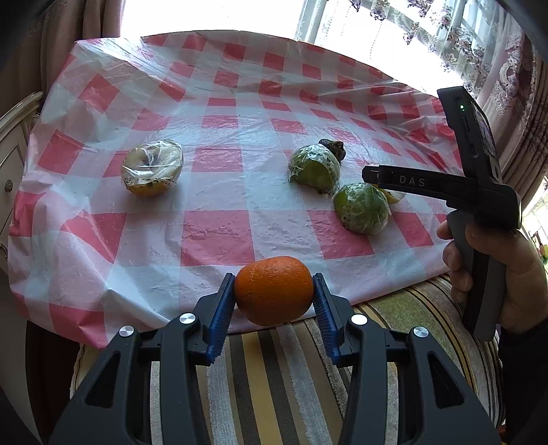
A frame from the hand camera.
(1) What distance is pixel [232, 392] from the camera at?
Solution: approx. 8.6 cm
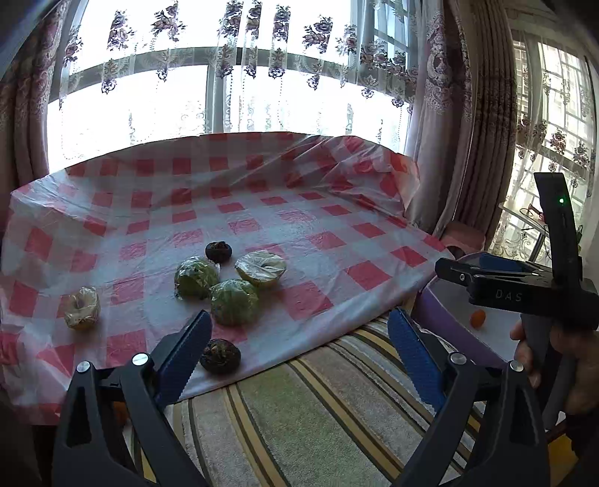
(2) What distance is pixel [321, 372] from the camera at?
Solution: approx. 18.4 cm
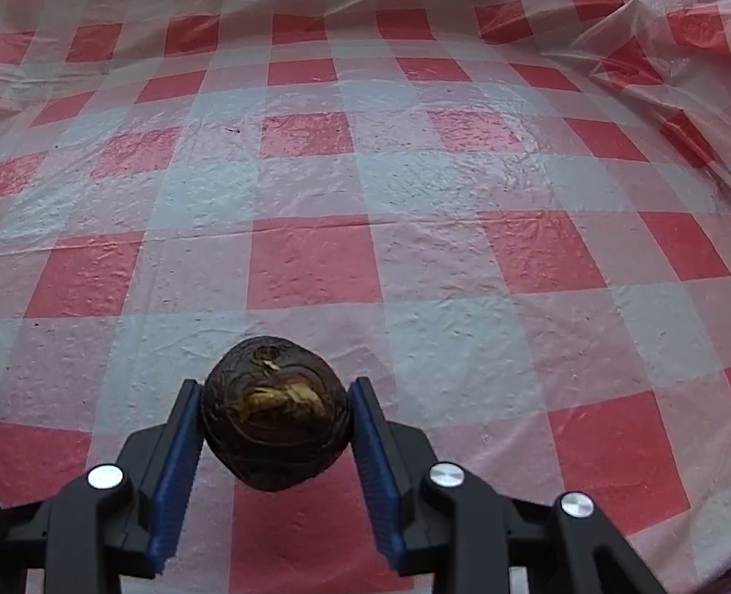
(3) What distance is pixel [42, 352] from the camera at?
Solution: approx. 16.0 cm
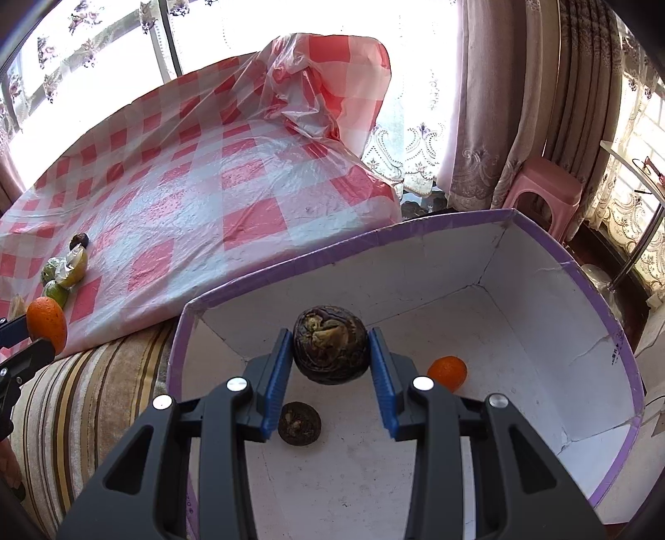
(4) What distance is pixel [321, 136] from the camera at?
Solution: approx. 29.5 cm
